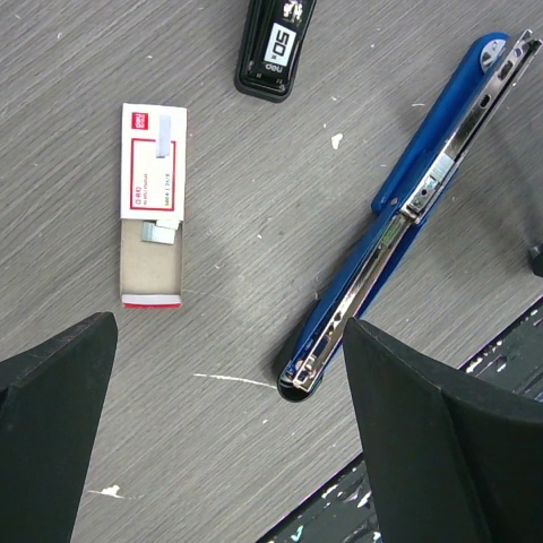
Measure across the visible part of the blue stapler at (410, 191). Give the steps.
True size ≈ 27.9 cm
Opposite edges: (279, 391), (511, 38)
Apparent size = √((511 − 279)² + (391 − 38)²) = 422 px
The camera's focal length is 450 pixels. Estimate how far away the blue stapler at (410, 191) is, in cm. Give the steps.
Depth = focal length × true size / apparent size = 450 × 27.9 / 422 = 29.8 cm
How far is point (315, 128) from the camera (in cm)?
29.5
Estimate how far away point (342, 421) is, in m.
0.319
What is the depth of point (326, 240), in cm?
30.4
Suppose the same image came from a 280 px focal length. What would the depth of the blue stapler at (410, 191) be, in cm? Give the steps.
Depth = focal length × true size / apparent size = 280 × 27.9 / 422 = 18.5 cm
